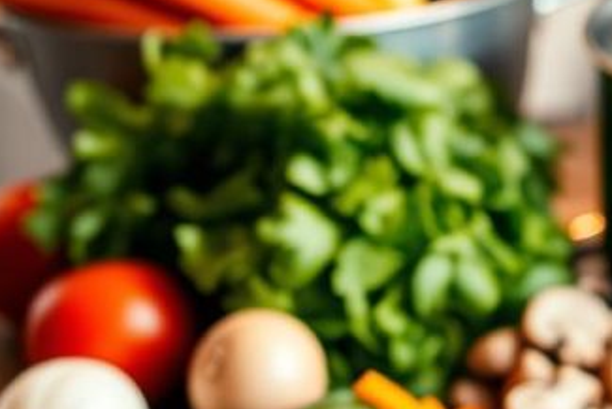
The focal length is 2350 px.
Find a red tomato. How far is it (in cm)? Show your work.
Location: (115, 321)
Edges: (31, 308), (193, 336)
Span in the image = sqrt((193 - 31)^2 + (336 - 308)^2) = 164 px
Real span ≈ 6.2 cm
Depth = focal length * real span / span in the image = 2350 * 6.2 / 164 = 88.8 cm
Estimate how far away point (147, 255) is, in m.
0.918
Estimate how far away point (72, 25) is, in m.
0.982
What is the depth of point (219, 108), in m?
0.889
